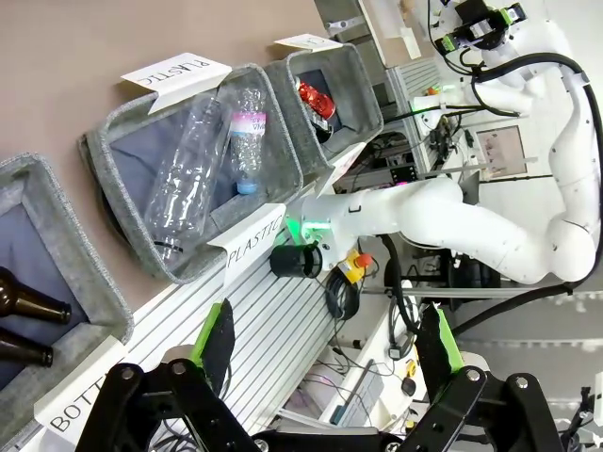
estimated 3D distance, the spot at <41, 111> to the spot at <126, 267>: 24.0 cm
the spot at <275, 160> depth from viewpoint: 57.1 cm
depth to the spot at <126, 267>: 41.8 cm
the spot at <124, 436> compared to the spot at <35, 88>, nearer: the spot at <124, 436>
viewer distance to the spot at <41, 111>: 32.2 cm
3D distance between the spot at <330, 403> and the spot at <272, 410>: 14.9 cm
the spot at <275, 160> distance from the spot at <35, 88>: 39.7 cm
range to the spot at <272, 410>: 79.7 cm
